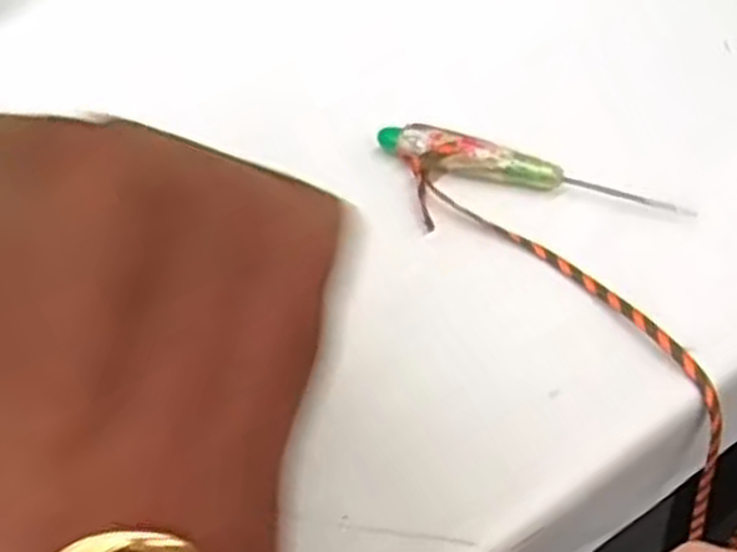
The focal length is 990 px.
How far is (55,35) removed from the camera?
440 mm

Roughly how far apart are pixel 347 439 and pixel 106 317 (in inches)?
6.16

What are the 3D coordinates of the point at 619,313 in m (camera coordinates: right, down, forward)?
(0.084, 0.013, 0.321)

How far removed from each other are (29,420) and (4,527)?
0.060 ft

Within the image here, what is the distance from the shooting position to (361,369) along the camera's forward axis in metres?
0.336

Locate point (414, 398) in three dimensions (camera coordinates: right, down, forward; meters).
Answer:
(0.016, 0.040, 0.327)

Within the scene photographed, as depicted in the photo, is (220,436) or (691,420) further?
(691,420)

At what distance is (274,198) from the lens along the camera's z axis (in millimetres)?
196

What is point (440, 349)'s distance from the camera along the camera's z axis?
1.093 feet

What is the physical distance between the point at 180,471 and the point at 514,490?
0.148 meters

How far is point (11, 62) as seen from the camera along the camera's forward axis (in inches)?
17.05

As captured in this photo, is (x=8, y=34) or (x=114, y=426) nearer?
(x=114, y=426)

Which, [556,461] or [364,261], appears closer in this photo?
[556,461]

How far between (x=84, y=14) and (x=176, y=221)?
0.961 ft

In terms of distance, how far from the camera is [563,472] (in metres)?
0.306

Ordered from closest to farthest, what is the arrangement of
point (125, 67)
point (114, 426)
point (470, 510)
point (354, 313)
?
point (114, 426) < point (470, 510) < point (354, 313) < point (125, 67)

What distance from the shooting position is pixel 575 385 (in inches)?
12.36

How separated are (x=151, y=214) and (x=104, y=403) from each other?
0.033 m

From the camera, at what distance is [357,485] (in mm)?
315

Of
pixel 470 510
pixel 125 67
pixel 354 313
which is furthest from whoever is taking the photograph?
pixel 125 67

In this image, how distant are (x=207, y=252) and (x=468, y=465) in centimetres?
15.2

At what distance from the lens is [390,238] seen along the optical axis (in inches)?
14.04

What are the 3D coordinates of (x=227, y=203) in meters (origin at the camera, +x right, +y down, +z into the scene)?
(-0.025, -0.013, 0.189)
